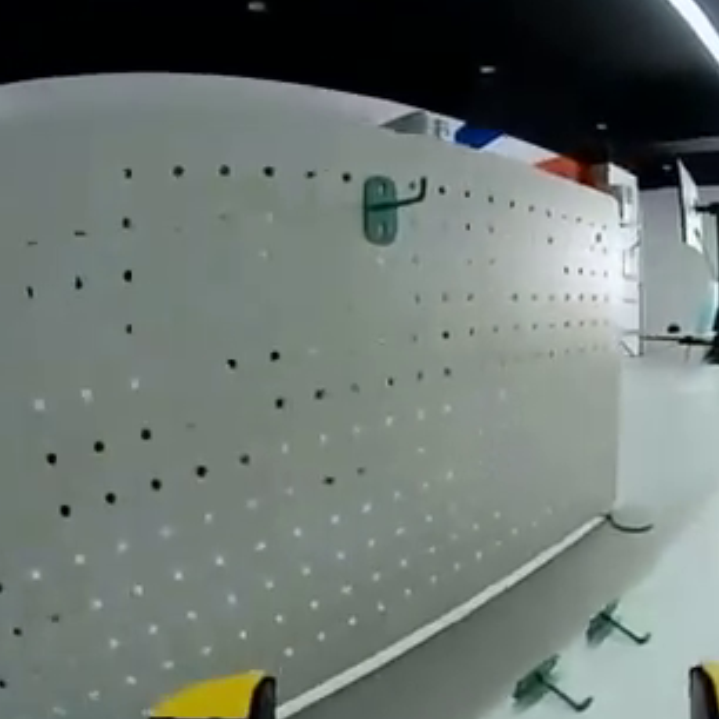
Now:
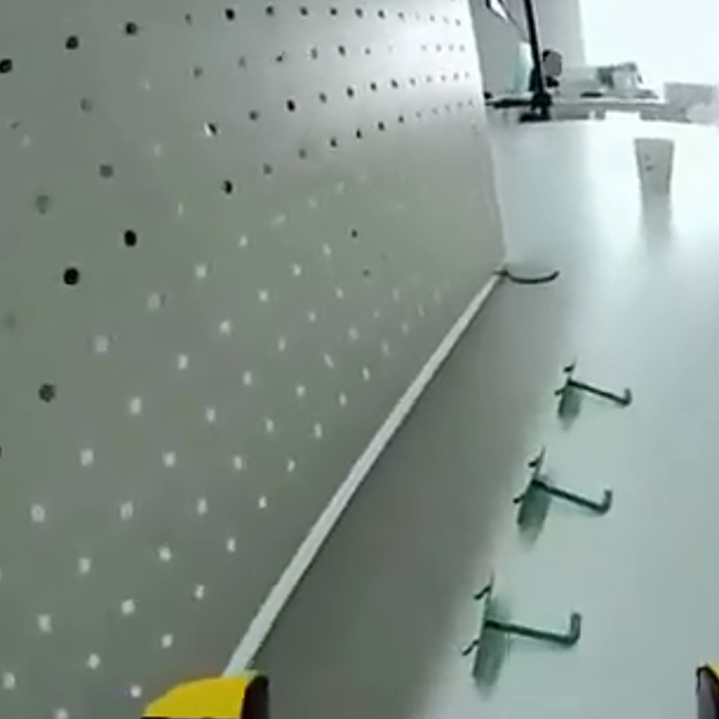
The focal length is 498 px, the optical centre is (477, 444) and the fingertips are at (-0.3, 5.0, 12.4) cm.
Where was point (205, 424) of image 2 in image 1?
[300, 574]
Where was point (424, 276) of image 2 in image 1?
[525, 507]
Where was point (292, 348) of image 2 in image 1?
[380, 546]
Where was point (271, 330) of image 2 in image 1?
[371, 529]
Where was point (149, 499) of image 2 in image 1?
[245, 601]
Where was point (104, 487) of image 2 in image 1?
[220, 582]
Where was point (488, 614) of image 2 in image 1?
out of view
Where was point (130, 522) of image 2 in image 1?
[228, 608]
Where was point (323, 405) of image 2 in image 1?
[391, 591]
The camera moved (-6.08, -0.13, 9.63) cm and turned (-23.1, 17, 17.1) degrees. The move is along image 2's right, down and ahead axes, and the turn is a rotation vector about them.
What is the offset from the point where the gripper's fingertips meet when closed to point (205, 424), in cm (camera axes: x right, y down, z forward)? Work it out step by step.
Match in image 1: (300, 574)
Lens distortion: too large to triangulate
Depth by eye: about 17.4 cm
Right of the camera: about -10.6 cm
Down from the camera: about -0.8 cm
From the fingertips = (right, down, depth) - fingertips = (-10.6, -0.8, 17.4) - (-0.3, 5.0, 12.4) = (-10.3, -5.8, 5.0) cm
If I closed now, would that point be between the fingertips? no
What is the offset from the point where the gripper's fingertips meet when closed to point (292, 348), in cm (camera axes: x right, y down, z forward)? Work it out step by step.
Match in image 1: (380, 546)
Lens distortion: too large to triangulate
Depth by eye: about 21.7 cm
Right of the camera: about -8.6 cm
Down from the camera: about -4.5 cm
From the fingertips = (right, down, depth) - fingertips = (-8.6, -4.5, 21.7) - (-0.3, 5.0, 12.4) = (-8.3, -9.5, 9.3) cm
If I closed now, would that point be between the fingertips? no
